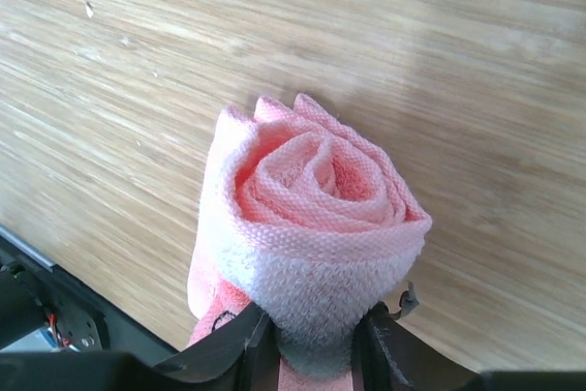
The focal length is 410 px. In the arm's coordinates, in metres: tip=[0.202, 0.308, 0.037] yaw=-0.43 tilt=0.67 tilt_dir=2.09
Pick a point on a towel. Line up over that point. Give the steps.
Towel: at (312, 224)
Going straight down, the gripper lands at: (351, 265)
Gap right in the picture ≈ 0.012 m, after correcting for the viewing angle (in raw pixels, the point is left of the landing spot)
Gap up in the picture ≈ 0.041 m
Picture right, in the arm's axes = (cos(yaw), sin(yaw)) = (cos(-0.43), sin(-0.43)) = (0.909, -0.417)
Picture up, in the arm's axes = (-sin(yaw), cos(yaw)) = (0.417, 0.909)
Move = gap right × picture right + gap up × picture up = 0.012 × (0.909, -0.417) + 0.041 × (0.417, 0.909) = (0.028, 0.032) m
Goal = tip + move = (0.202, 0.308) + (0.028, 0.032) = (0.230, 0.340) m
Distance to move = √(0.028² + 0.032²) = 0.043 m
Lined up before the move (within 0.02 m)? 0.043 ≥ 0.02, so no
